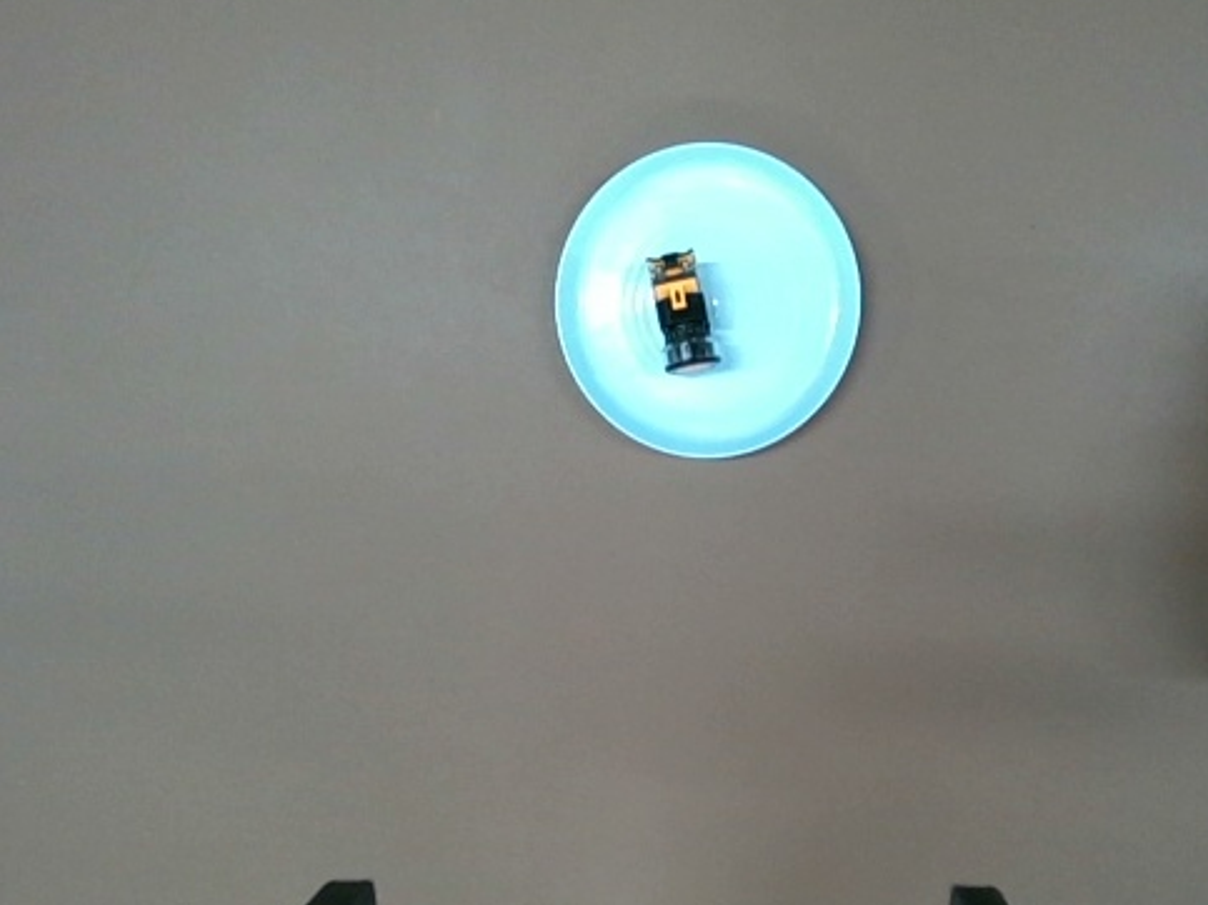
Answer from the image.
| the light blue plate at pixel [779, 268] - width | 18.4 centimetres |
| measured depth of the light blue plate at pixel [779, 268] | 59.4 centimetres |
